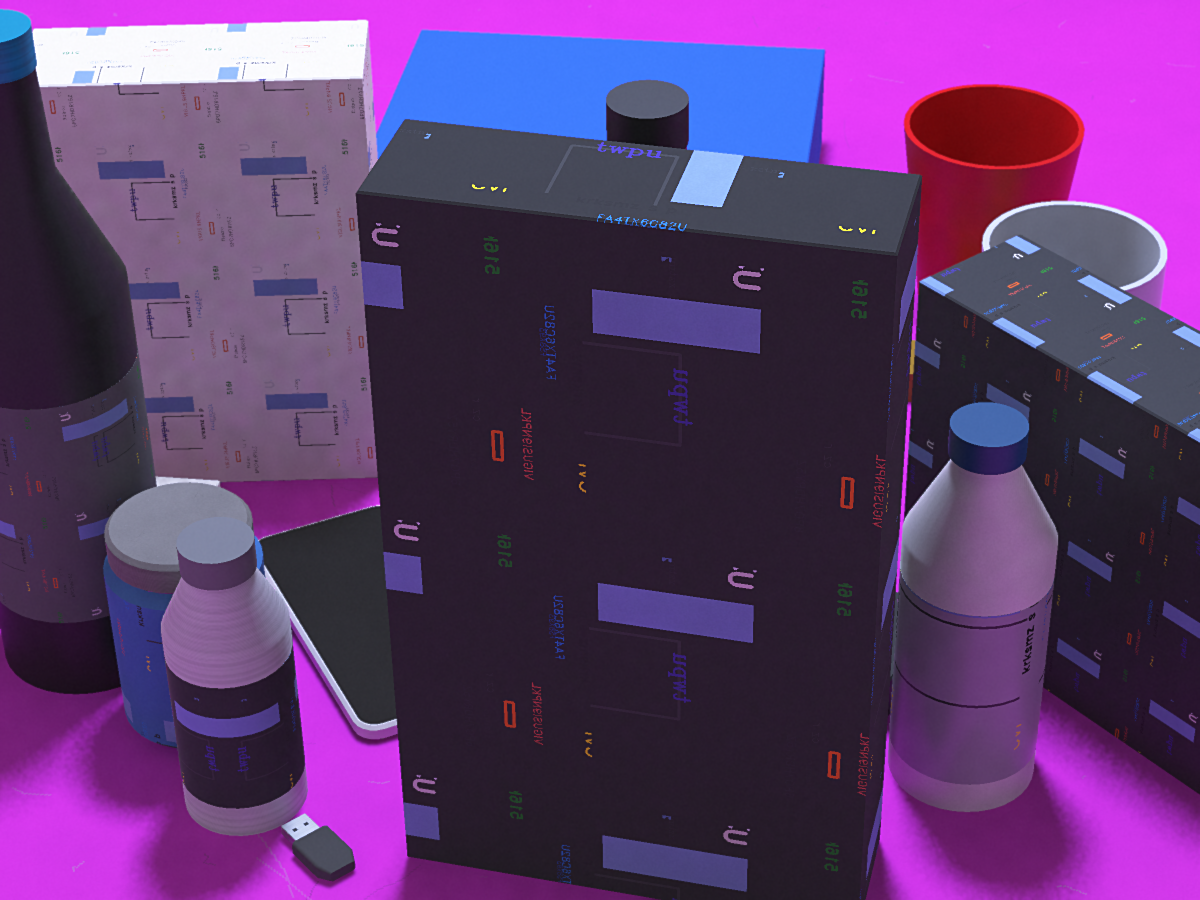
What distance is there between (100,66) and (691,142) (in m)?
0.37

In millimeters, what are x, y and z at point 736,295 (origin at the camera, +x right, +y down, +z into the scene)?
(45, -51, 868)

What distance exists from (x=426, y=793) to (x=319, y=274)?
28.1cm

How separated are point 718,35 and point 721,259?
2.698ft

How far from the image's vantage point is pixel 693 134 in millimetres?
1423

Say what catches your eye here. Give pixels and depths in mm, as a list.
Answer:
- bottle (972, 621): 1019 mm

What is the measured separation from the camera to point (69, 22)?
1.69m

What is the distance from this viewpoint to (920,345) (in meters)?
1.12

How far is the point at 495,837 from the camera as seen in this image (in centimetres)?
104.0

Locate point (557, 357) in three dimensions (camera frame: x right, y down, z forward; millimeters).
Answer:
(-15, -32, 900)

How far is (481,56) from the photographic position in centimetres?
150.3

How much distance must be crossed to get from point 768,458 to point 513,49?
65.9 centimetres

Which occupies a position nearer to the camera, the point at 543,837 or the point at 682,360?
the point at 682,360

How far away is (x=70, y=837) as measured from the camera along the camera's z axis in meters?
1.07

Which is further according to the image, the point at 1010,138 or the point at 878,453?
the point at 1010,138

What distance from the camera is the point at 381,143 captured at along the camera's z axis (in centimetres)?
142.0

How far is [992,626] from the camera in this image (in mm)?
1020

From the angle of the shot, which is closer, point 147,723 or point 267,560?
point 147,723
